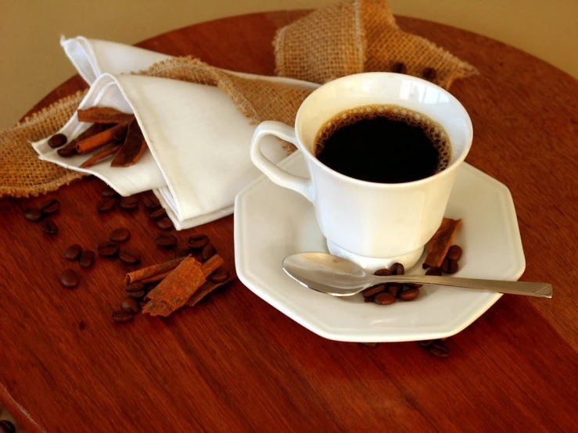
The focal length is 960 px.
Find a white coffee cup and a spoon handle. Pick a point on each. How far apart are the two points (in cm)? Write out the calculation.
White coffee cup: pixel (362, 202), depth ≈ 45.9 cm
Spoon handle: pixel (475, 284), depth ≈ 46.9 cm
Difference in the image plane ≈ 6.9 cm
Depth difference = 46.9 − 45.9 = 1.0 cm
Total distance = √(difference in the image plane² + depth difference²) = √(6.9² + 1.0²) = 7.0 cm
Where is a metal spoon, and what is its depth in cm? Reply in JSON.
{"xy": [360, 280], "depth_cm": 49.2}
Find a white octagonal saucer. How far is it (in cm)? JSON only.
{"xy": [352, 316], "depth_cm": 46.7}
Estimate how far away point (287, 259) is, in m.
0.50
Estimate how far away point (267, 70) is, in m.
0.65
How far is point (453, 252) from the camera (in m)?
0.50
